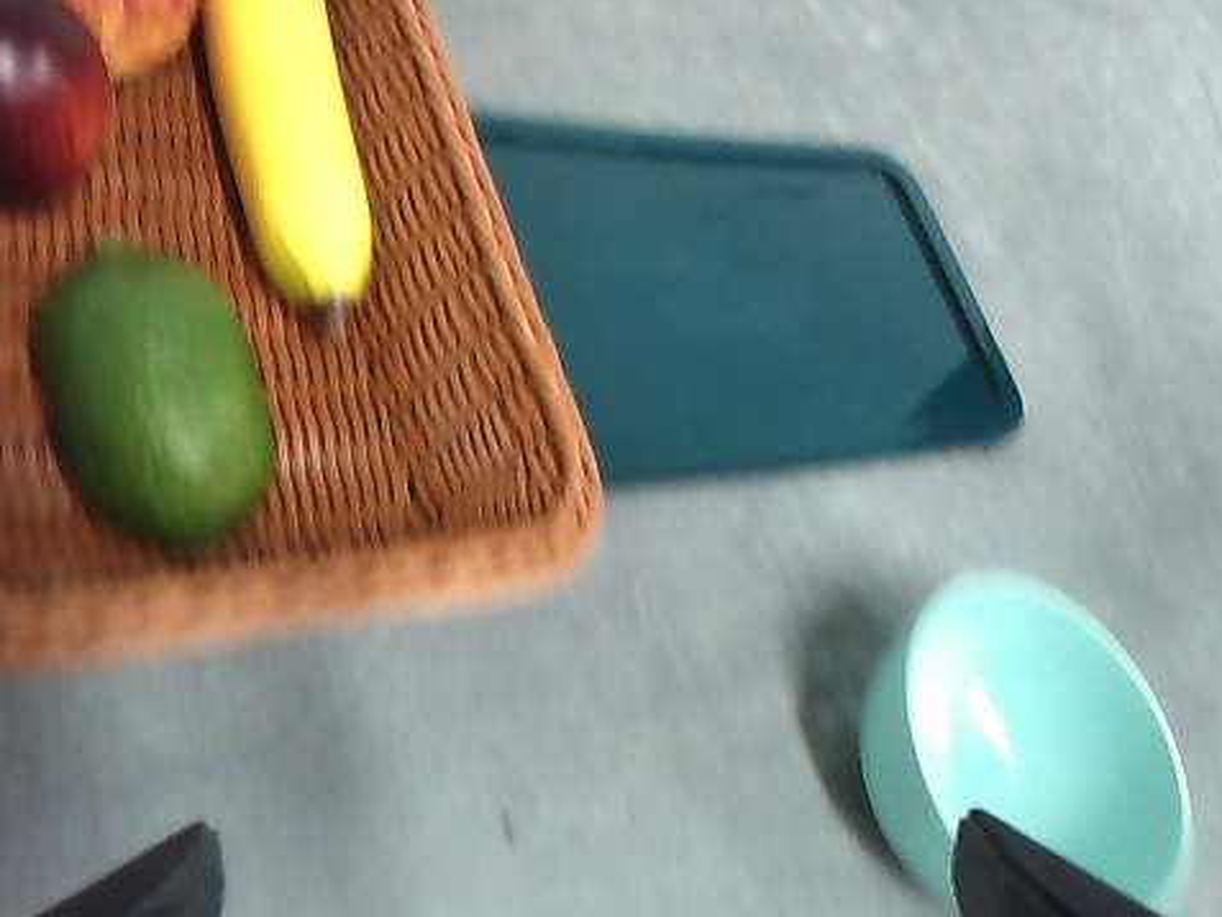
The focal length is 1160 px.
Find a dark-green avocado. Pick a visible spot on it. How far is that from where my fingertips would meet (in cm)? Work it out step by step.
Where the fingertips would meet: pixel (602, 849), depth ≈ 12.3 cm
Dark-green avocado: pixel (152, 395), depth ≈ 28.6 cm
Ahead = object depth − fingertip depth = 28.6 − 12.3 = 16.3 cm
Right of the fingertips ≈ -10.9 cm
Down from the fingertips ≈ -7.2 cm
Total distance = √(ahead² + right² + down²) = √(16.3² + (-10.9)² + (-7.2)²) = 20.9 cm
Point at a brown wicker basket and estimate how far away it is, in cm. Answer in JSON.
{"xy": [447, 441], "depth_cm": 36.2}
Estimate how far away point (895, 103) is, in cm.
61.2
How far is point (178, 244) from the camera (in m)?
0.371
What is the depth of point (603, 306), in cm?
45.3
